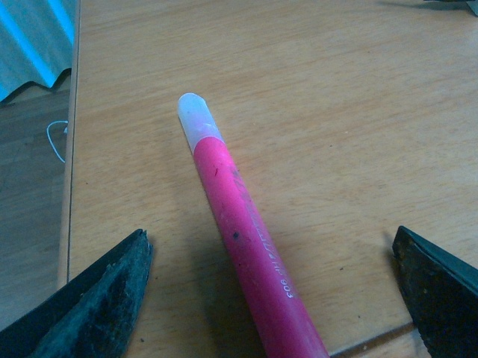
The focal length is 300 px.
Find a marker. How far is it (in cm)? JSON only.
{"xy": [287, 332], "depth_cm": 7.9}
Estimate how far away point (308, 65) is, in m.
0.186
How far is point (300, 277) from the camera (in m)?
0.103
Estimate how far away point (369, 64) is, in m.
0.181
